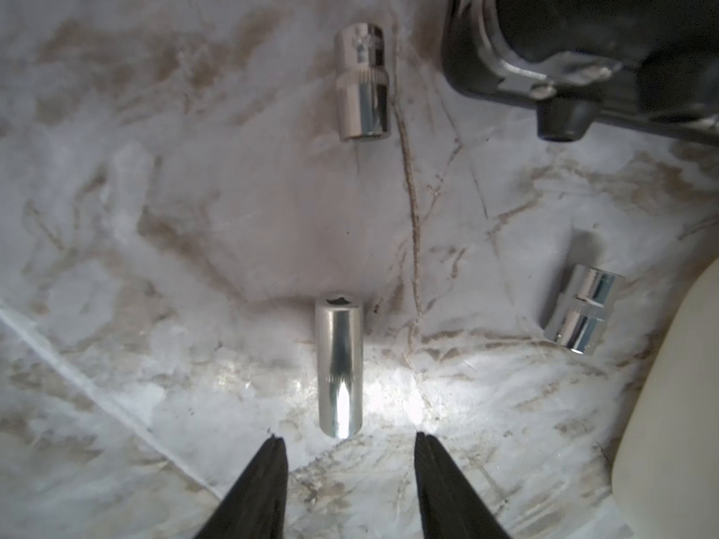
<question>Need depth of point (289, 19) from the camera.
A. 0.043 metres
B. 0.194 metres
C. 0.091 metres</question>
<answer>C.</answer>
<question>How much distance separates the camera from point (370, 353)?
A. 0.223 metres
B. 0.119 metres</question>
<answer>B.</answer>
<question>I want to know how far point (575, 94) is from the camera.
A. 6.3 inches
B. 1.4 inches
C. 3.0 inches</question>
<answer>C.</answer>
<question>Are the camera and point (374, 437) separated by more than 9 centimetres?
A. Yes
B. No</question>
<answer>A.</answer>
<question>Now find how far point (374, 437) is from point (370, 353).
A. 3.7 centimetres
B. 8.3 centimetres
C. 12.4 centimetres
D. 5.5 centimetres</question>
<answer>A.</answer>
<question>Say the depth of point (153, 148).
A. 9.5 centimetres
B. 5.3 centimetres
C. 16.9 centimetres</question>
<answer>A.</answer>
